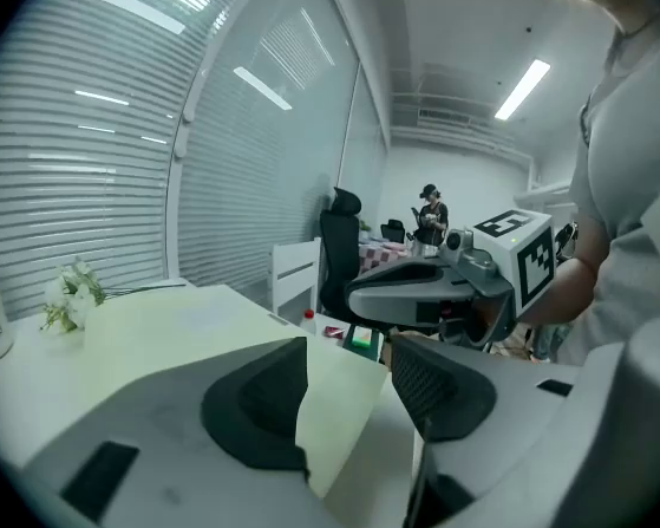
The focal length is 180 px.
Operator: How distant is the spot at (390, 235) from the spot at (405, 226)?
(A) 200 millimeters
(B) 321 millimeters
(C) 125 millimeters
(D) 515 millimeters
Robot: D
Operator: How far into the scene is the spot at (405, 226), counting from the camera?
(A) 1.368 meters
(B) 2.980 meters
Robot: B
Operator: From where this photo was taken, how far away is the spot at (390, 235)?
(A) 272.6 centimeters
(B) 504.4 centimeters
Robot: A
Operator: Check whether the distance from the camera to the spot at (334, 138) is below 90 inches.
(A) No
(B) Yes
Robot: B
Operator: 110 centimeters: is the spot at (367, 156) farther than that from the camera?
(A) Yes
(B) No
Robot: A
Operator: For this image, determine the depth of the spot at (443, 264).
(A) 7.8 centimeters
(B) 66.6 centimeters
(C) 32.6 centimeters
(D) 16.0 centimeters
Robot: D
